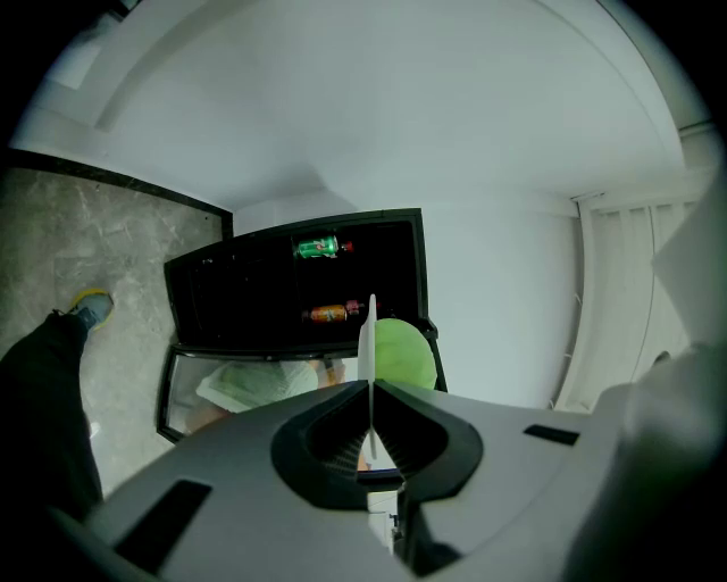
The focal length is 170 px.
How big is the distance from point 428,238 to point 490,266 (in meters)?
0.443

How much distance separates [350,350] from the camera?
443 millimetres

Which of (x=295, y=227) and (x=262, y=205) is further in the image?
(x=262, y=205)

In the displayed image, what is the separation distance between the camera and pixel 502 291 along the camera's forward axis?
3.040ft

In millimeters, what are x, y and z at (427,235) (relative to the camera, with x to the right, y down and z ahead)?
(355, -318, 910)

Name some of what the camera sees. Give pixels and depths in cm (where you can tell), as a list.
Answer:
- green can (318, 244): 51.5 cm
- black fridge (227, 307): 59.7 cm
- orange-labelled bottle (327, 312): 57.4 cm
- cabbage (406, 355): 12.9 cm
- white plate (368, 335)

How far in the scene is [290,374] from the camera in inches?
21.92

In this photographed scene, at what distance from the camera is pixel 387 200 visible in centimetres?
81.6

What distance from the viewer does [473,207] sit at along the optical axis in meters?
0.892

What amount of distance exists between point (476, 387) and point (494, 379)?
0.148 meters

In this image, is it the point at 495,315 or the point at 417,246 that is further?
the point at 495,315

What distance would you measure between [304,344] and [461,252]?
0.952 meters

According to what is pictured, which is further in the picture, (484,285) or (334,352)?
(484,285)

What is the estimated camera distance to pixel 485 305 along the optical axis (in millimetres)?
932

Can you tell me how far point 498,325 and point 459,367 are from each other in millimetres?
367

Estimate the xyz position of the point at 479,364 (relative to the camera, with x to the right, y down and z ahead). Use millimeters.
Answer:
(740, 465, 935)

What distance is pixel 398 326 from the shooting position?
0.140 metres

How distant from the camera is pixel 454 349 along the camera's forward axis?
943 mm
